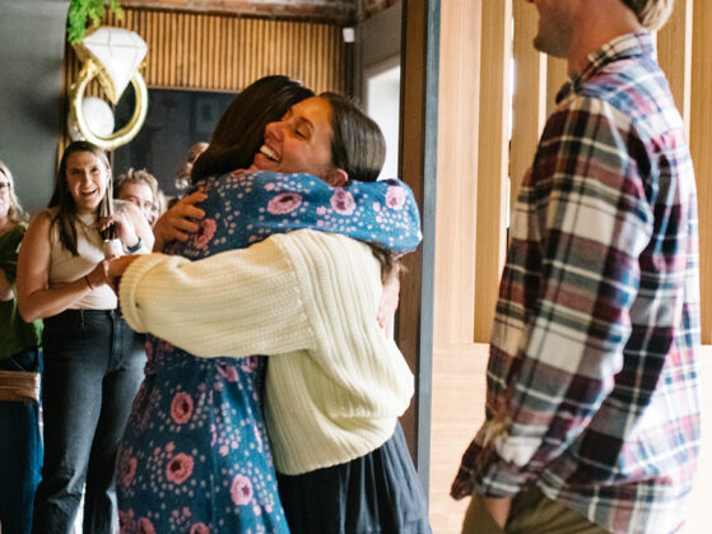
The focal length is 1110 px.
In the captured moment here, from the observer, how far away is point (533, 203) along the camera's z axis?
4.85ft

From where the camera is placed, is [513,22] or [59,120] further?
[59,120]

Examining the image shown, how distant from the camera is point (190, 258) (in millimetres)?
1880

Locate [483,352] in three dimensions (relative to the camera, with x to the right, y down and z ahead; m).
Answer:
(0.33, 0.22, 2.83)

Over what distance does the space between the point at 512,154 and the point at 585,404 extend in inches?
66.1

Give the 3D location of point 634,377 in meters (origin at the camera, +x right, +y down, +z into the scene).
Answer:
(0.37, 0.15, 1.46)

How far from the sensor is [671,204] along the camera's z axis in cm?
144

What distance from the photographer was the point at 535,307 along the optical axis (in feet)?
4.65

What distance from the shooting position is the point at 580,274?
1385 mm

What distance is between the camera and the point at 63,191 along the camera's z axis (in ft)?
12.7

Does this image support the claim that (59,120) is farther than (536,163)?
Yes

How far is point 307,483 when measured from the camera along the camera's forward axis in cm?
195

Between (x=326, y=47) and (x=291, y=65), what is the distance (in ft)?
1.09

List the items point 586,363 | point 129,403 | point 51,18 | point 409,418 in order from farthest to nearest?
1. point 51,18
2. point 129,403
3. point 409,418
4. point 586,363

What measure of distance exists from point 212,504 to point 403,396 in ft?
1.30

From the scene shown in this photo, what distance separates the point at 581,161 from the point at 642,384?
0.31 metres

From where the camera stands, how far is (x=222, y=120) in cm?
208

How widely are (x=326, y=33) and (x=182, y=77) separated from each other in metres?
1.22

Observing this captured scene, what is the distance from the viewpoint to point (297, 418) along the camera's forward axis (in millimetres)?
1900

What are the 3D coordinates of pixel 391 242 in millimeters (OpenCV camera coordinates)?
(62, -42, 1932)

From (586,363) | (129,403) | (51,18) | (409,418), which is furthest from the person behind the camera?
(51,18)

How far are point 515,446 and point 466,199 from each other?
1.51 metres
